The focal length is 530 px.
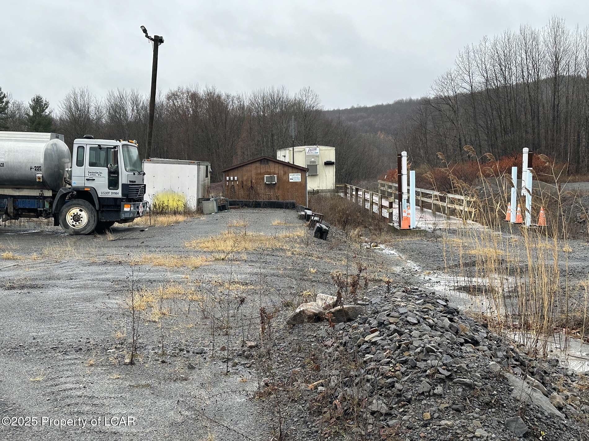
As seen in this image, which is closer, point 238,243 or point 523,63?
point 238,243

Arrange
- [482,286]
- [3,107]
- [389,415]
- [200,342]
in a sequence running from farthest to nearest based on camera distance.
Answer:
[3,107] > [482,286] > [200,342] > [389,415]

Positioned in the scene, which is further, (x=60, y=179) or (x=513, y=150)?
(x=513, y=150)

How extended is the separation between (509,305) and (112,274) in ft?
23.4

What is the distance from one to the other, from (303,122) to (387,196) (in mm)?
40515

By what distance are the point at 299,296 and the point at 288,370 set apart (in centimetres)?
282

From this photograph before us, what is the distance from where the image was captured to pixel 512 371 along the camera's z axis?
4.55 meters

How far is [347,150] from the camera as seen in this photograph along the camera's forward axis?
6456 cm

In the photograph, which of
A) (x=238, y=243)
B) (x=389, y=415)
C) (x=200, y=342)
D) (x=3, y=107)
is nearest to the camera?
(x=389, y=415)

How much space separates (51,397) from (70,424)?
54 centimetres

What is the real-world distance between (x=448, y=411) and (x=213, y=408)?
1.97 m

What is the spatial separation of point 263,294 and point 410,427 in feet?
16.4

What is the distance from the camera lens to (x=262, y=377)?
5.21 m

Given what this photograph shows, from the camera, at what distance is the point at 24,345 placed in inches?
235

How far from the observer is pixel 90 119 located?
5988 centimetres

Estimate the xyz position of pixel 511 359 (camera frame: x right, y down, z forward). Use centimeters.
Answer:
(202, 129, 488)

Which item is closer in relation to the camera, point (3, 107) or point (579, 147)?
point (579, 147)

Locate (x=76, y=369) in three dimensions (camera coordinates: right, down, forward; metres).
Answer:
(-2.17, 1.49, 5.24)

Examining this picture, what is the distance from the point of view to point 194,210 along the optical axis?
2664 centimetres

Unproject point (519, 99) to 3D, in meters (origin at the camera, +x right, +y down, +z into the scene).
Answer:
(18.17, -9.77, 42.47)

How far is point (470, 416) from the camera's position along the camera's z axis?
375 cm

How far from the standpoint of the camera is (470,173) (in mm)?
27484

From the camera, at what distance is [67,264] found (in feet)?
37.5
